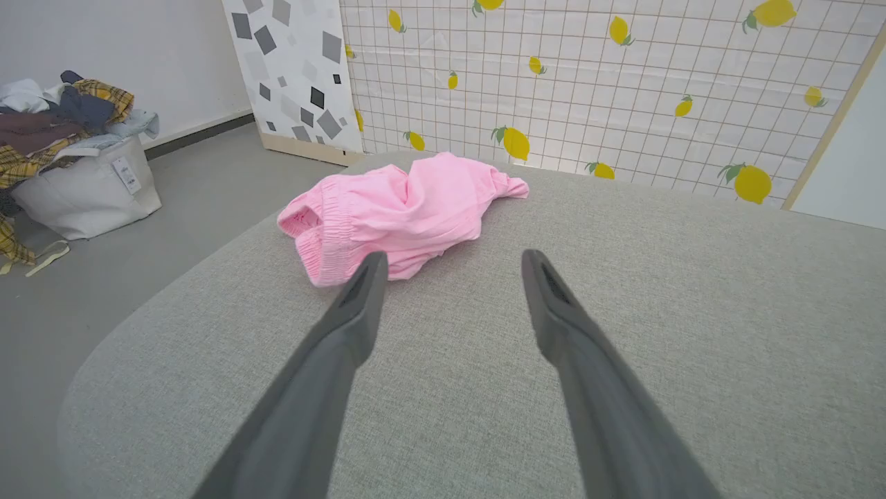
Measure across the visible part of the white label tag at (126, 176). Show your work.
Physical size ≈ 10.0 cm
Opposite edges: (117, 159), (136, 192)
Size in the image = √((136 - 117)² + (192 - 159)²) = 38 px
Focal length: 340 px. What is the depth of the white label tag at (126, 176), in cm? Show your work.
Distance = focal length × physical size / size in the image = 340 × 10.0 / 38 = 89.5 cm
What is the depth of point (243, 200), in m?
1.090
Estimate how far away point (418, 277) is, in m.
0.288
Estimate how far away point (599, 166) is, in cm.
85.1
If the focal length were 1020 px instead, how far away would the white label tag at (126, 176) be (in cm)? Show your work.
Distance = focal length × physical size / size in the image = 1020 × 10.0 / 38 = 268.4 cm
